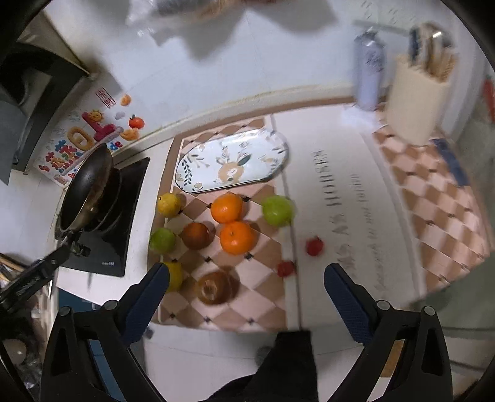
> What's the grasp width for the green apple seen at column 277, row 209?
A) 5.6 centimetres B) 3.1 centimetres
A
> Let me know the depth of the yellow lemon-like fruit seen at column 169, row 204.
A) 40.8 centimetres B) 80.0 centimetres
A
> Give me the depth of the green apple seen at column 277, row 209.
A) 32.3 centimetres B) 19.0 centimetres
A
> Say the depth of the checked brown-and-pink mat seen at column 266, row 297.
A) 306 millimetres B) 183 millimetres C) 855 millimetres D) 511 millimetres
A
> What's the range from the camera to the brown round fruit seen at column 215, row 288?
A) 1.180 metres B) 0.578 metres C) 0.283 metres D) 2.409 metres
C
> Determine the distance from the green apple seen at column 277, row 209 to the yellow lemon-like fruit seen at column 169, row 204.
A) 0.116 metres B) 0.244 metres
B
